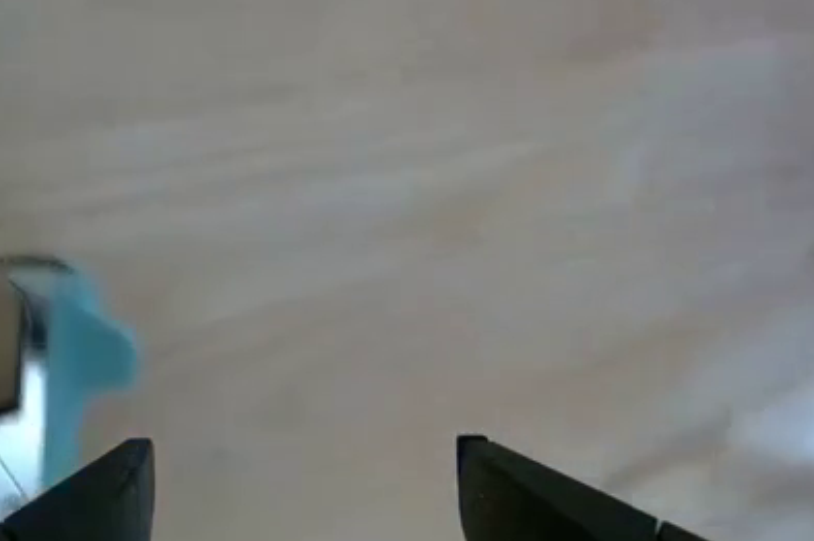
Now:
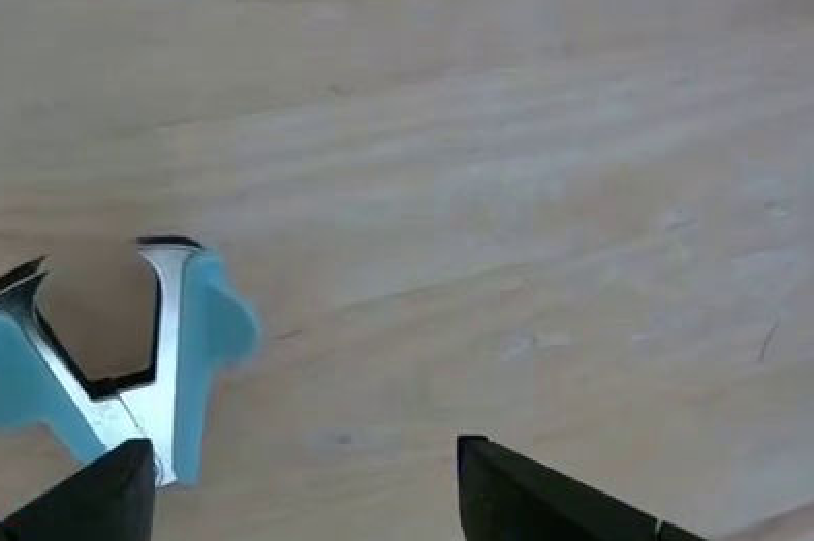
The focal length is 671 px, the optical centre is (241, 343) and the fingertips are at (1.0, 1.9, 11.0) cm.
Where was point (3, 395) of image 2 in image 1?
out of view
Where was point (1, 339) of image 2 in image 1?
out of view
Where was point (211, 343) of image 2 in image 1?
[84, 373]
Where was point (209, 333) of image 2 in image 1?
[80, 361]
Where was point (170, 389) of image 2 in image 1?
[39, 423]
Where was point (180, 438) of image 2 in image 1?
[49, 472]
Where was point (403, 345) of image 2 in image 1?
[274, 356]
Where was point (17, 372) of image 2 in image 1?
out of view
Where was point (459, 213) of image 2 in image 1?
[315, 227]
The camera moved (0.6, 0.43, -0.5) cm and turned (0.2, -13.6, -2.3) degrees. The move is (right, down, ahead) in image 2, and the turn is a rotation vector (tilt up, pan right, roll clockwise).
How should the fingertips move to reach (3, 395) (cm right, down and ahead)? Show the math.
Match in image 1: out of view, so can't triangulate
Depth: about 11.3 cm
Right of the camera = (x - centre x) * depth / focal length = (3 - 241) * 11.3 / 671 = -4.0 cm
Down from the camera = (y - centre y) * depth / focal length = (395 - 343) * 11.3 / 671 = 0.9 cm
From the fingertips = (right, down, depth) - fingertips = (-4.0, 0.9, 11.3) - (1.0, 1.9, 11.0) = (-5.0, -1.0, 0.3) cm
Between the fingers? no
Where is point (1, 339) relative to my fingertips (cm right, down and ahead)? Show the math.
Match in image 1: out of view, so can't triangulate
Depth: about 11.1 cm
Right of the camera = (x - centre x) * depth / focal length = (1 - 241) * 11.1 / 671 = -4.0 cm
Down from the camera = (y - centre y) * depth / focal length = (339 - 343) * 11.1 / 671 = -0.1 cm
From the fingertips = (right, down, depth) - fingertips = (-4.0, -0.1, 11.1) - (1.0, 1.9, 11.0) = (-5.0, -2.0, 0.1) cm
Between the fingers? no
